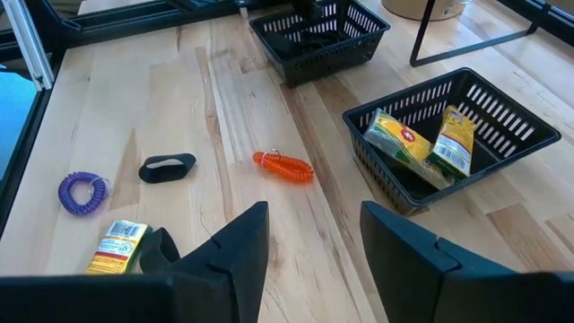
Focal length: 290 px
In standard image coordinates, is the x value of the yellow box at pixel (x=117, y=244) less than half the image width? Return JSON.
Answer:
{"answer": "yes"}
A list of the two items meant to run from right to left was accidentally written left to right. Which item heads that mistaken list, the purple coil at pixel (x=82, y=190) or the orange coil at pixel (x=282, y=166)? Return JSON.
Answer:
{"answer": "the purple coil"}
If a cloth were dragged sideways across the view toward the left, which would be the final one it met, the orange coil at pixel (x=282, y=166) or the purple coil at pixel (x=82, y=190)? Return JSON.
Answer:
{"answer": "the purple coil"}
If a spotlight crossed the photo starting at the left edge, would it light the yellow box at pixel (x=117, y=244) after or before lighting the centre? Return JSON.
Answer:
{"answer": "before"}
